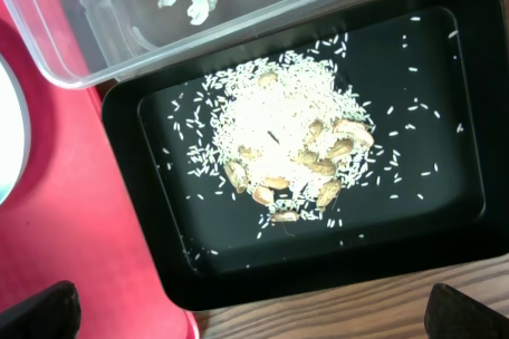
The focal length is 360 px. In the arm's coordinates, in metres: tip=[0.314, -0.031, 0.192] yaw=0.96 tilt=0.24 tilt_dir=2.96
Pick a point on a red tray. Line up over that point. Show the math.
Red tray: at (60, 234)
Going straight down, the gripper lands at: (278, 160)
Error right in the picture ≈ -0.198 m
Error up in the picture ≈ -0.076 m
Picture right, in the arm's axes = (cos(yaw), sin(yaw)) = (cos(0.96), sin(0.96)) = (0.574, 0.819)
Picture up, in the arm's axes = (-sin(yaw), cos(yaw)) = (-0.819, 0.574)
Move = error right × picture right + error up × picture up = -0.198 × (0.574, 0.819) + (-0.076) × (-0.819, 0.574) = (-0.051, -0.206) m
Target = tip + move = (0.314, -0.031) + (-0.051, -0.206) = (0.263, -0.237) m
Distance to move = √((-0.051)² + (-0.206)²) = 0.212 m
Lined up before the move (within 0.02 m)? 0.212 ≥ 0.02, so no
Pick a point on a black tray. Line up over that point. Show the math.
Black tray: at (407, 234)
Going straight down, the gripper lands at: (278, 160)
Error right in the picture ≈ 0.104 m
Error up in the picture ≈ -0.058 m
Picture right, in the arm's axes = (cos(yaw), sin(yaw)) = (cos(0.96), sin(0.96)) = (0.574, 0.819)
Picture up, in the arm's axes = (-sin(yaw), cos(yaw)) = (-0.819, 0.574)
Move = error right × picture right + error up × picture up = 0.104 × (0.574, 0.819) + (-0.058) × (-0.819, 0.574) = (0.107, 0.052) m
Target = tip + move = (0.314, -0.031) + (0.107, 0.052) = (0.421, 0.021) m
Distance to move = √(0.107² + 0.052²) = 0.119 m
Lined up before the move (within 0.02 m)? 0.119 ≥ 0.02, so no
